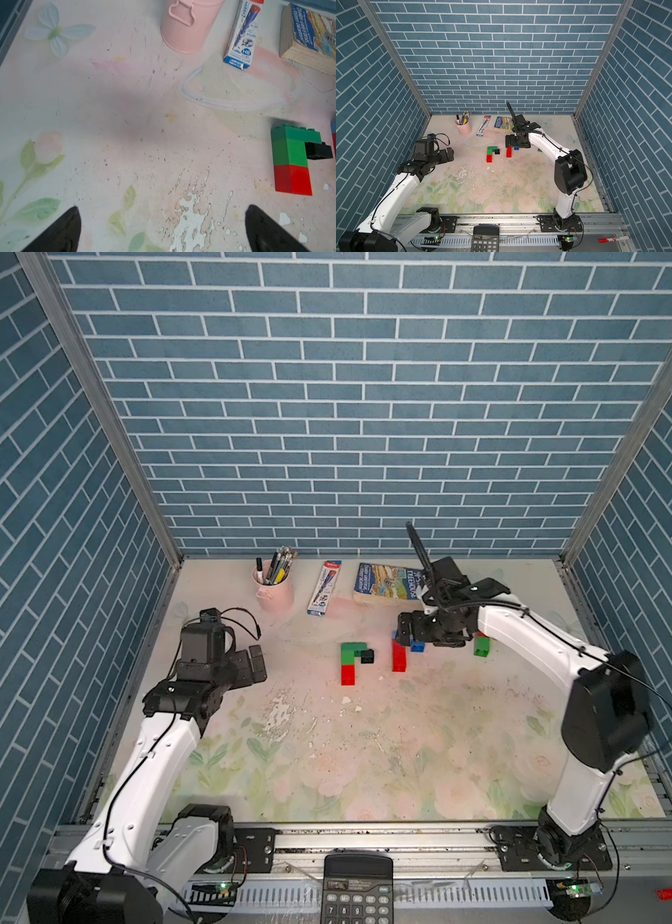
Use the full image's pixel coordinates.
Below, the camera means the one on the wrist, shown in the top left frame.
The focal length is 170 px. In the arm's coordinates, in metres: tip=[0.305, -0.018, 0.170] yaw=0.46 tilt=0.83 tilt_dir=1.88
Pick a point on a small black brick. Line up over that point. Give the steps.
Small black brick: pixel (318, 151)
Going straight down, the gripper lands at: (145, 189)
Gap right in the picture: about 0.276 m
Gap up in the picture: about 0.050 m
Picture right, in the arm's axes = (cos(yaw), sin(yaw)) = (cos(0.46), sin(0.46)) = (0.896, 0.444)
Picture up, in the arm's axes = (-sin(yaw), cos(yaw)) = (-0.444, 0.896)
Move = gap right * picture right + gap up * picture up = 0.276 * (0.896, 0.444) + 0.050 * (-0.444, 0.896) = (0.225, 0.167) m
New position = tip + move = (0.305, -0.018) + (0.225, 0.167) = (0.530, 0.149) m
Length of the move = sqrt(0.225^2 + 0.167^2) = 0.280 m
Lined up already (within 0.02 m)? 0.280 >= 0.02, so no
